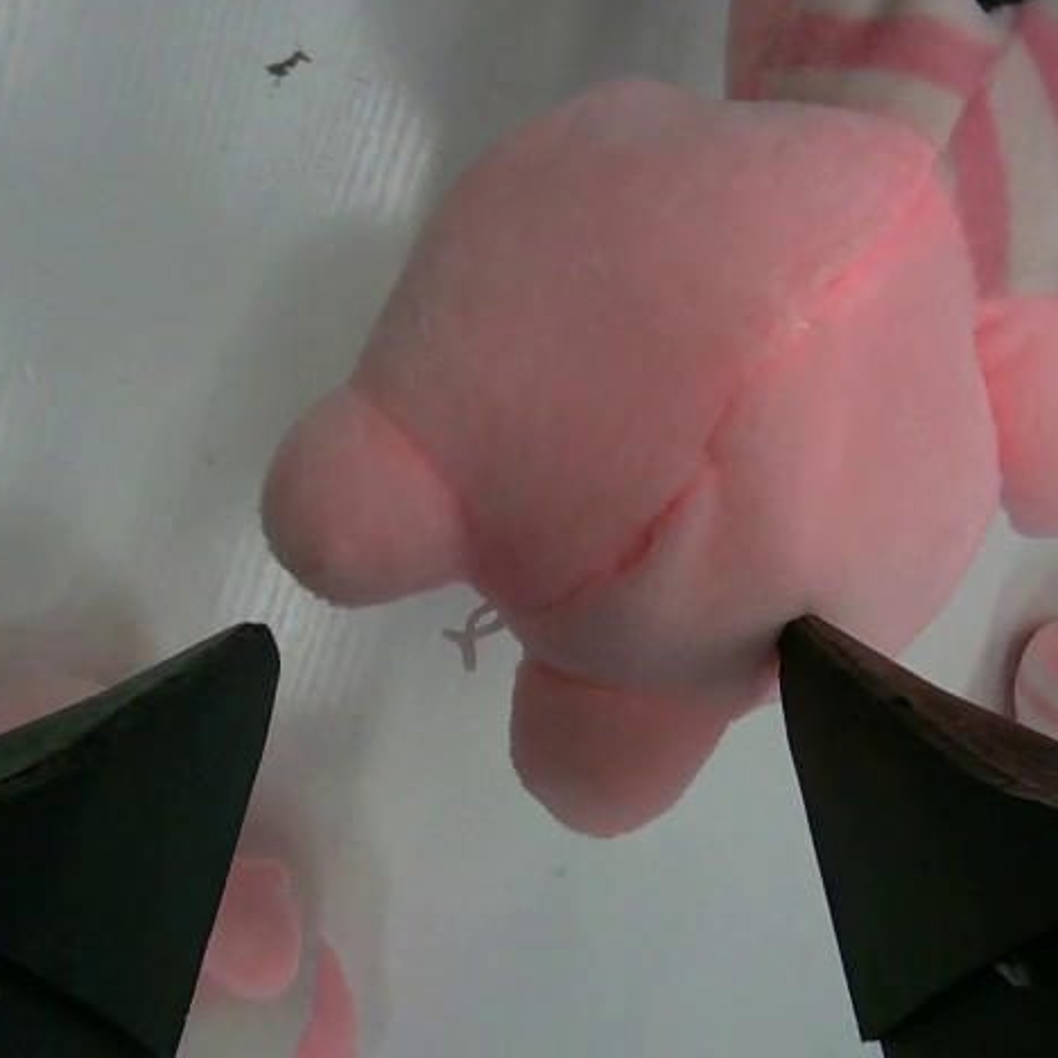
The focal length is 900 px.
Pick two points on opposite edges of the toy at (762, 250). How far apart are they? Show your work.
Physical span ≈ 9.4 cm
Edges: (645, 81), (974, 555)
Apparent span = √((974 - 645)² + (555 - 81)²) = 577 px
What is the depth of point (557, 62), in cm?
27.9
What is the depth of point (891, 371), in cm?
13.1
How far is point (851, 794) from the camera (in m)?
0.11
